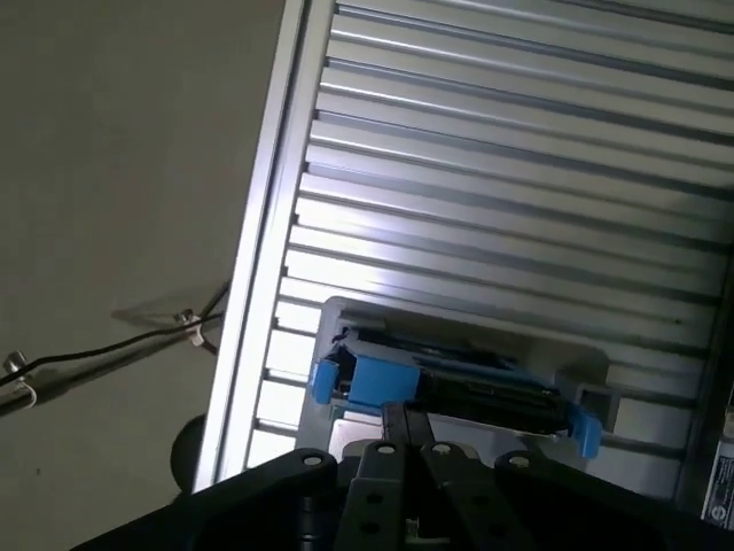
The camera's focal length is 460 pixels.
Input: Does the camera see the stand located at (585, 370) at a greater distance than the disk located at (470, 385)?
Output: Yes
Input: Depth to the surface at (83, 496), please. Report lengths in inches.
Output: 46.5
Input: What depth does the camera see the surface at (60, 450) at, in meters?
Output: 1.180
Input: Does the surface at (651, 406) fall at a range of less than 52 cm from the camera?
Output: Yes
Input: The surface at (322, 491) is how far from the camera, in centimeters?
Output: 10.7
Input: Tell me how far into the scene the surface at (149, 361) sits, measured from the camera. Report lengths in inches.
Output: 46.0
